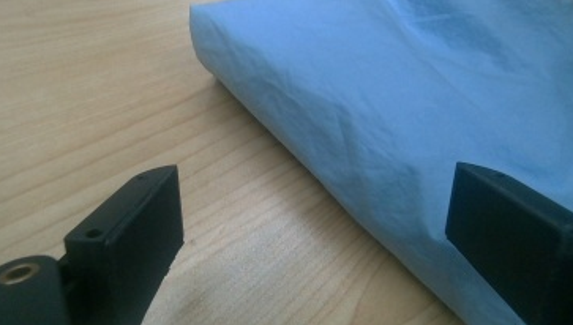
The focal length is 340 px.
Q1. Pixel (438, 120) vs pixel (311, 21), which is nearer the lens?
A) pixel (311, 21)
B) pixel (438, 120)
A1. B) pixel (438, 120)

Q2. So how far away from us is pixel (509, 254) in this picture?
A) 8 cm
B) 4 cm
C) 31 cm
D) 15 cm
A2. A) 8 cm

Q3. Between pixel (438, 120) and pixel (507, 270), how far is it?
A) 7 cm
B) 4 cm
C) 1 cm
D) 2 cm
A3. A) 7 cm

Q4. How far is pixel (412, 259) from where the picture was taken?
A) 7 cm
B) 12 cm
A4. B) 12 cm

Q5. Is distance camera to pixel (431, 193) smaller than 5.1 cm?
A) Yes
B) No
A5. B) No

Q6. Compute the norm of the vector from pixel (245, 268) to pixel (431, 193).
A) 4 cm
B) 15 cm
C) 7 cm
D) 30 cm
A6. C) 7 cm

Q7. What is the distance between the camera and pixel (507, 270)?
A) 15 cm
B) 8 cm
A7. B) 8 cm

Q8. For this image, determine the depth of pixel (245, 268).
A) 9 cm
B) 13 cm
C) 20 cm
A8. B) 13 cm

